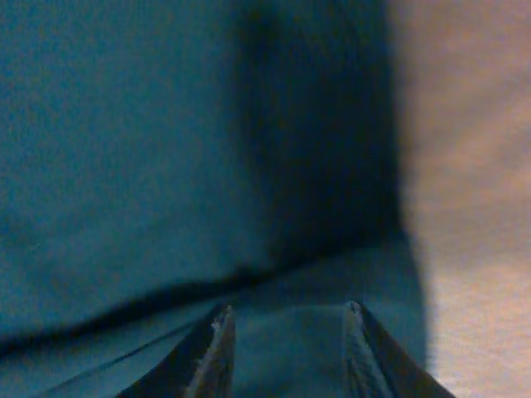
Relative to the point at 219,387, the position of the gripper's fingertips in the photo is higher.
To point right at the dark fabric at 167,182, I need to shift 5 cm to the left and 1 cm up.
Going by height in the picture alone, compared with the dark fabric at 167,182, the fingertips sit lower.
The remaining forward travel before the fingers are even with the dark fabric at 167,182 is 7 cm.
